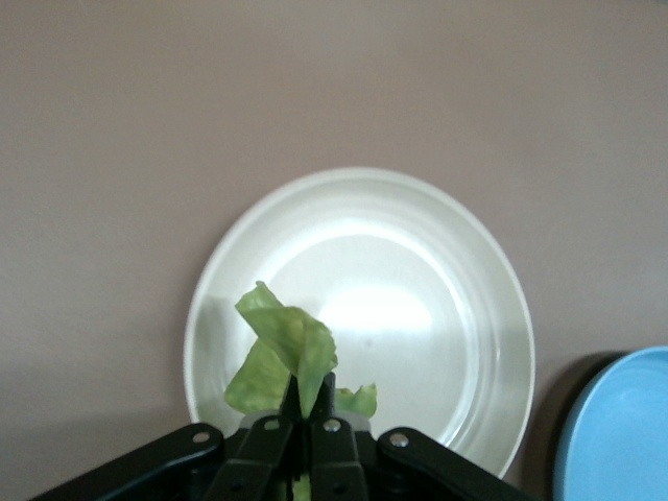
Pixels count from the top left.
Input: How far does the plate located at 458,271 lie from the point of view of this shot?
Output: Around 24.9 cm.
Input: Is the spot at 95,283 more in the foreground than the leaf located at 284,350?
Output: nope
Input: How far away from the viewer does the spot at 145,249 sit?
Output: Around 20.9 cm.
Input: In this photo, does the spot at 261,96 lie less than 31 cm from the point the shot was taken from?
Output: yep
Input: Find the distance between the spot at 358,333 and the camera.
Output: It's about 22.8 cm away.
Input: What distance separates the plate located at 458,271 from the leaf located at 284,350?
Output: Roughly 13.9 cm in a straight line.
